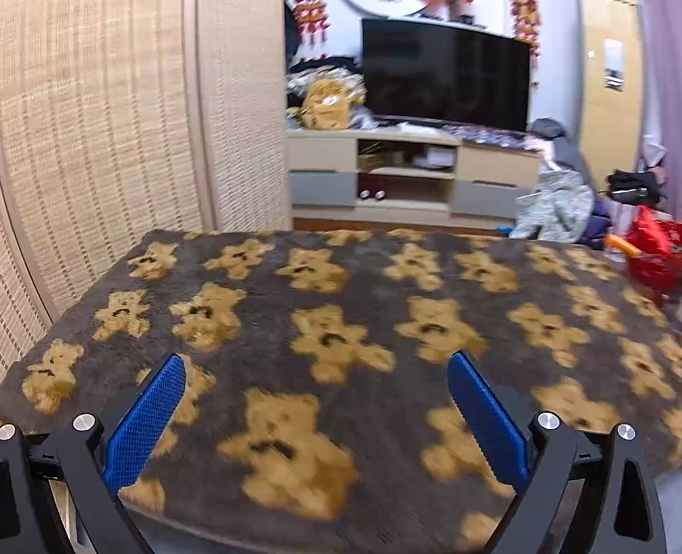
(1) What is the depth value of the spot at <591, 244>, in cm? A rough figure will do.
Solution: about 131 cm
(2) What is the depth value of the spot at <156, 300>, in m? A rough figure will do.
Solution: about 0.43 m
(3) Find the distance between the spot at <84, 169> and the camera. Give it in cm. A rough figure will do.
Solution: about 48 cm
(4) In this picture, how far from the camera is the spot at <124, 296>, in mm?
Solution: about 435 mm
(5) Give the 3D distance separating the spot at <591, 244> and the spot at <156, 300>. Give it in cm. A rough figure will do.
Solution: about 183 cm
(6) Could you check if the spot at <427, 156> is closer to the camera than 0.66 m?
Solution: no
